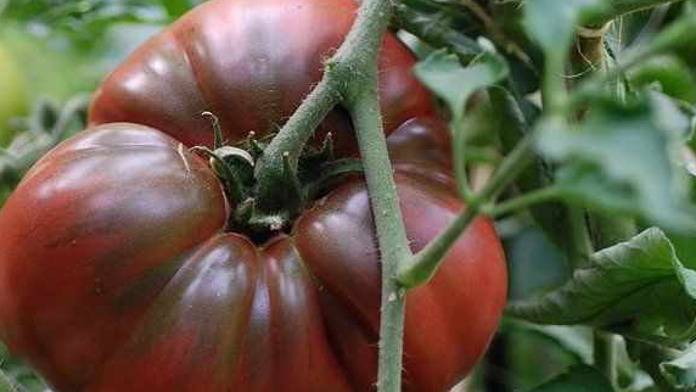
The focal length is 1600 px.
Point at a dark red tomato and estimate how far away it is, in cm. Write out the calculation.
Location: (214, 289)
Opposite edges: (6, 343), (448, 157)
Apparent size = √((448 − 6)² + (343 − 157)²) = 480 px
Physical size ≈ 9.5 cm
Distance = focal length × physical size ÷ apparent size = 1600 × 9.5 ÷ 480 = 31.7 cm
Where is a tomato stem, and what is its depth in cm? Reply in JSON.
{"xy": [347, 59], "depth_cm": 31.8}
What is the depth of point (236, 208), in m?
0.326
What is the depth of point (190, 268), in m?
0.315
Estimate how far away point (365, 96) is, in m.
0.319
